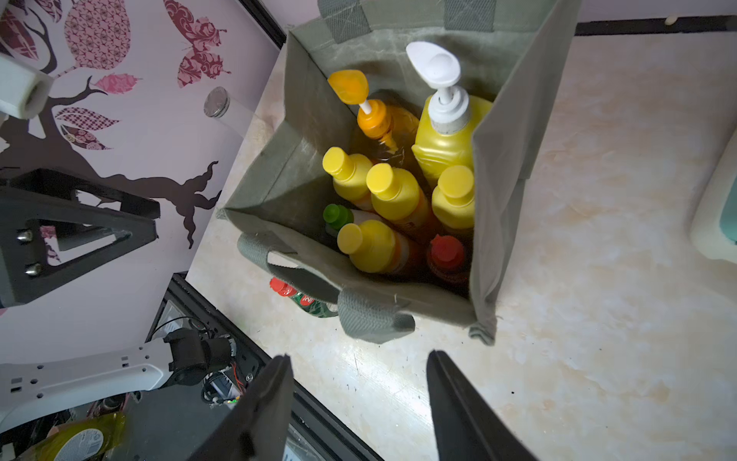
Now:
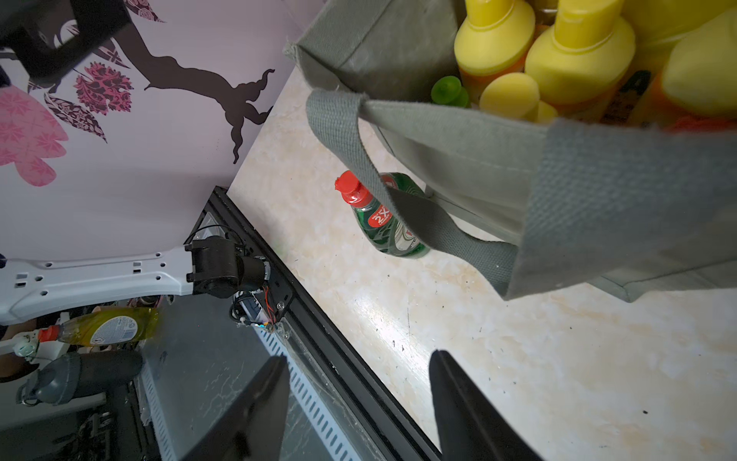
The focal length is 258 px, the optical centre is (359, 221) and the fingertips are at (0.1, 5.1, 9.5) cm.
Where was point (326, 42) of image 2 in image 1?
[246, 197]
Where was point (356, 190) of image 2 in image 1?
[284, 287]
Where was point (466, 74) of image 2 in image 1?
[343, 198]
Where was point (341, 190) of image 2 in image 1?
[274, 288]
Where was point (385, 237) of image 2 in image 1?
[317, 308]
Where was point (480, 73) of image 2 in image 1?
[350, 200]
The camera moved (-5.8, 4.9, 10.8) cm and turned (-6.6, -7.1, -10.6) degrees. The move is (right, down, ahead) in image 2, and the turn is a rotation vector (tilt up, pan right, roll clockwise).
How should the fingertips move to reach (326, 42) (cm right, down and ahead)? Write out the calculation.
Match in image 1: (246, 197)
Lens distortion: small, but non-square pixels can throw off triangulation
Depth by eye ≈ 16.2 cm
Right of the camera ≈ -2.1 cm
Down from the camera ≈ -10.5 cm
From the fingertips = (right, down, depth) - fingertips = (-2.1, -10.5, 16.2) - (0.1, 5.1, 9.5) = (-2.2, -15.6, 6.7) cm
Would the fingertips close on that exact spot? no
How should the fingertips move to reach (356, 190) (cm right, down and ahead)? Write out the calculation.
Match in image 1: (284, 287)
Lens distortion: small, but non-square pixels can throw off triangulation
Depth by eye ≈ 22.2 cm
Right of the camera ≈ -0.3 cm
Down from the camera ≈ -2.5 cm
From the fingertips = (right, down, depth) - fingertips = (-0.3, -2.5, 22.2) - (0.1, 5.1, 9.5) = (-0.4, -7.6, 12.7) cm
Would the fingertips close on that exact spot? no
